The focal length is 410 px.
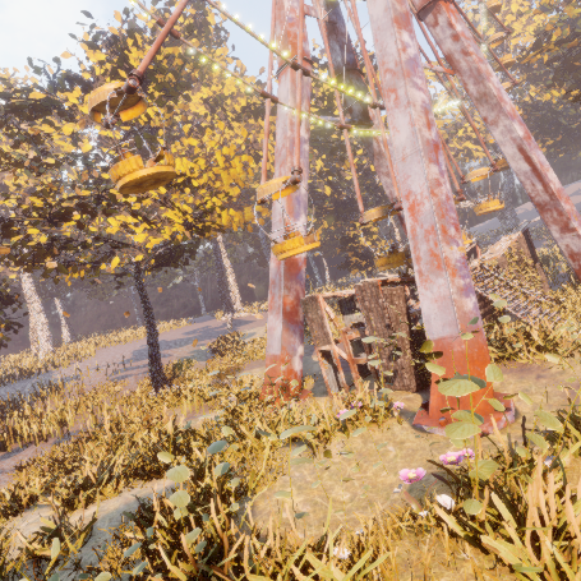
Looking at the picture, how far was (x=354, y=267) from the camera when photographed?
4389 cm

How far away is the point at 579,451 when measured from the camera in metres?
7.77

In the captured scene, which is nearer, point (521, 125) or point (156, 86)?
point (521, 125)

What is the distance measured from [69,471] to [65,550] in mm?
6705

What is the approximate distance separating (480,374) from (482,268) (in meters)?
8.69

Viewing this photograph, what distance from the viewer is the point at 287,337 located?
1751 cm

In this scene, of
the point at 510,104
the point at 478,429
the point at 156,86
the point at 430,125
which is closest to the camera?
the point at 478,429

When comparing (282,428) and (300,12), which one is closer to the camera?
(282,428)

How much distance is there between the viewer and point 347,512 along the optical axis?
907 cm

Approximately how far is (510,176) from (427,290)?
61.7 metres

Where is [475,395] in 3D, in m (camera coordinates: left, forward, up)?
(-4.71, 10.59, -2.59)

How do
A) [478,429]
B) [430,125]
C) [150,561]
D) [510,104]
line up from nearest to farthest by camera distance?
1. [478,429]
2. [150,561]
3. [430,125]
4. [510,104]

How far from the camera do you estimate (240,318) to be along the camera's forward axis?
48664 mm

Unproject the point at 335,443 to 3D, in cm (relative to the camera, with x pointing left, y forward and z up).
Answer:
(-122, 1144, -404)

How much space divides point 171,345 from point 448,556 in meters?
35.2

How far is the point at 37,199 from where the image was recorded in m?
17.2

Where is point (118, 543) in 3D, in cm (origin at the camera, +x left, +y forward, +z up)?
(381, 980, -553)

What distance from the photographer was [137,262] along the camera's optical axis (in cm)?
2326

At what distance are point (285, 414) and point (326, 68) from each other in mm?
42469

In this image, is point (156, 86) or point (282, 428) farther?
point (156, 86)

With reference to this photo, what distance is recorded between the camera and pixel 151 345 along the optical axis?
2326cm

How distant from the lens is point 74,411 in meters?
23.6

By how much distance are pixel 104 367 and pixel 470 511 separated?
1325 inches
